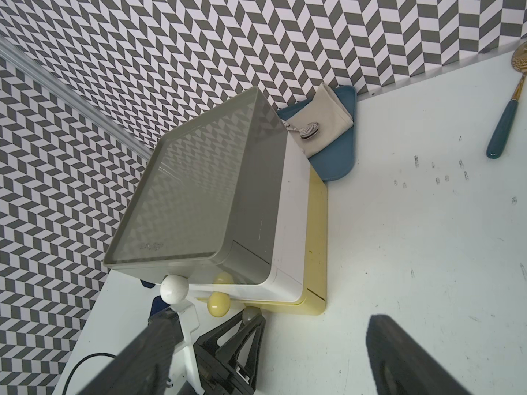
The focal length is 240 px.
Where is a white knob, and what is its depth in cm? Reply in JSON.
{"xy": [175, 286], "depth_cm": 24.9}
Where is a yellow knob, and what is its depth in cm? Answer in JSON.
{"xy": [219, 301], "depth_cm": 29.5}
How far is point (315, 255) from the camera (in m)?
0.33
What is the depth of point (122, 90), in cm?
65.8
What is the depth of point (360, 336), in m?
0.29
